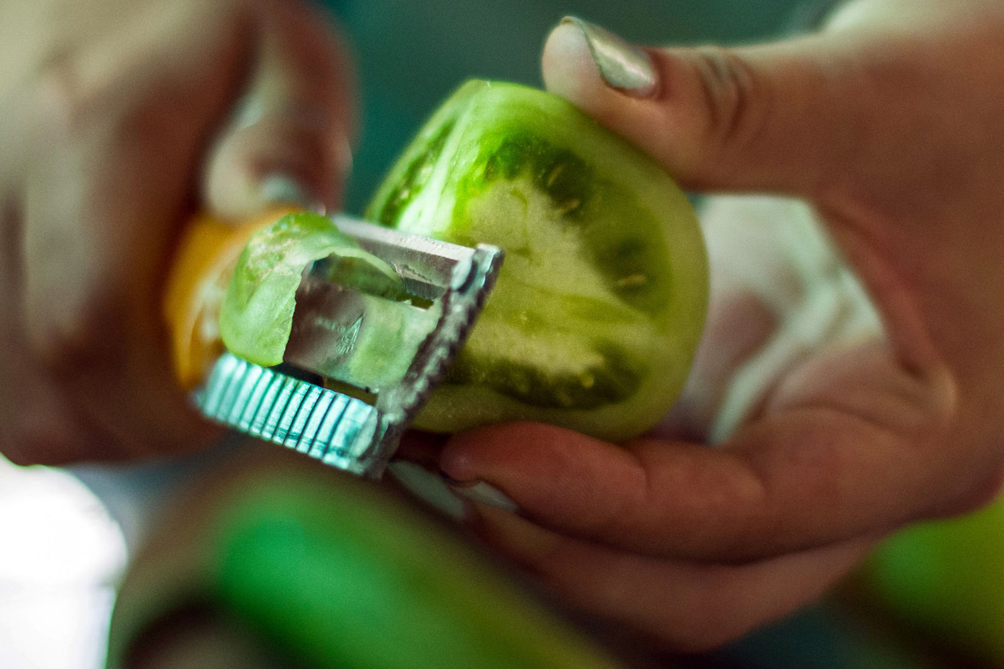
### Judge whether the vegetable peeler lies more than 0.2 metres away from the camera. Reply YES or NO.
NO

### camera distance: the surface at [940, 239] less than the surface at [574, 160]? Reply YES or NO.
NO

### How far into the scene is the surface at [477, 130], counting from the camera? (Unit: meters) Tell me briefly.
That's 0.182 metres.

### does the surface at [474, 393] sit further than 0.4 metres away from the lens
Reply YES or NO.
NO

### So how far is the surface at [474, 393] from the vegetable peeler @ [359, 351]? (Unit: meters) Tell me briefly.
It comes to 0.026 metres.

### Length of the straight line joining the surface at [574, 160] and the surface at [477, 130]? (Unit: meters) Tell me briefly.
Roughly 0.018 metres in a straight line.

